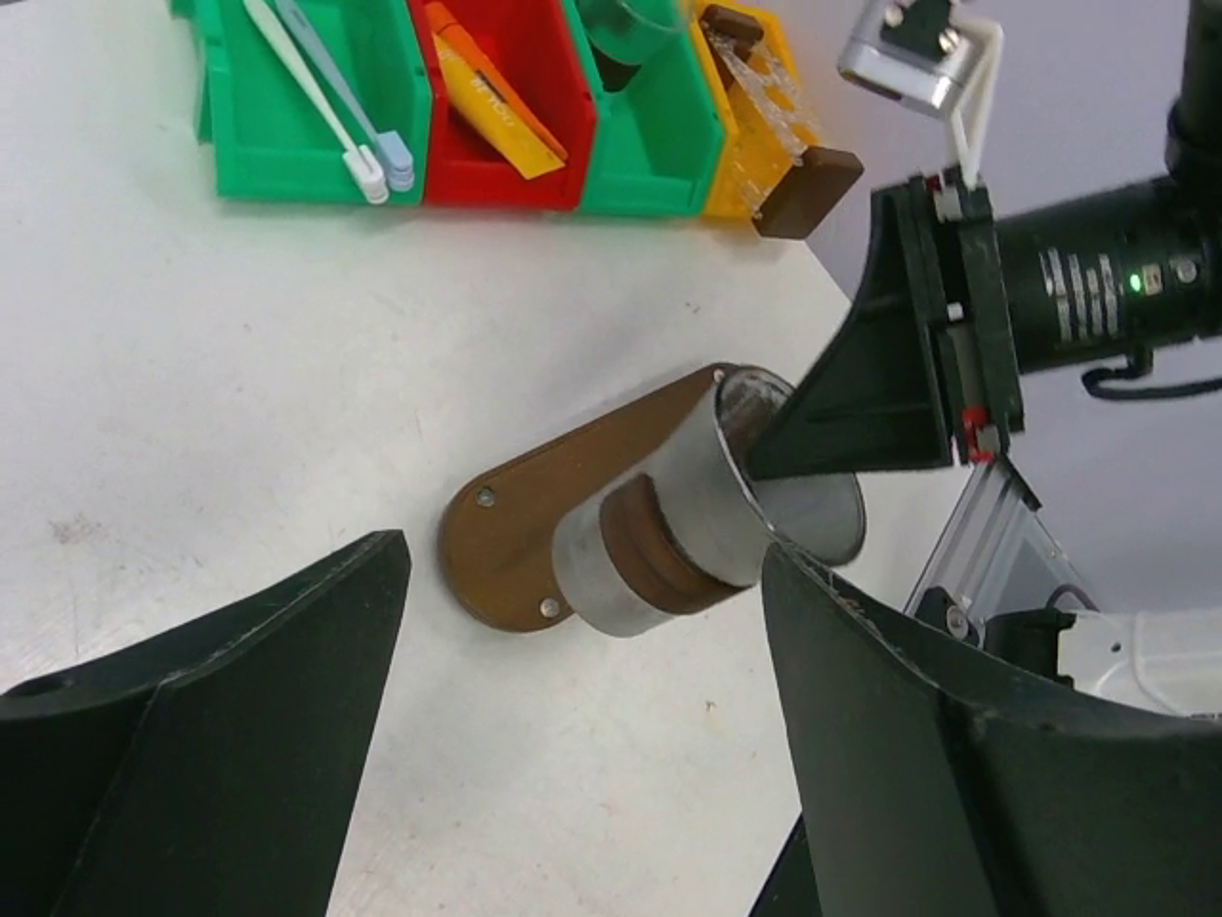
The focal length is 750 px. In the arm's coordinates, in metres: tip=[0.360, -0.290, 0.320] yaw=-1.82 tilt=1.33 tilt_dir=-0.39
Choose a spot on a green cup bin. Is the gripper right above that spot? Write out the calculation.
Green cup bin: at (277, 151)
Where the gripper would land: (305, 691)
Gap right in the picture ~ -0.073 m
Gap up in the picture ~ 0.282 m
Picture right, in the arm's axes = (cos(yaw), sin(yaw)) = (cos(-1.82), sin(-1.82)) = (-0.247, -0.969)
Picture up, in the arm's axes = (-sin(yaw), cos(yaw)) = (0.969, -0.247)
Move = gap right * picture right + gap up * picture up = -0.073 * (-0.247, -0.969) + 0.282 * (0.969, -0.247) = (0.291, 0.001) m
Target = tip + move = (0.360, -0.290) + (0.291, 0.001) = (0.651, -0.289) m
Distance to move = sqrt(0.291**2 + 0.001**2) = 0.291 m
Lined up (within 0.02 m)? 0.291 >= 0.02, so no
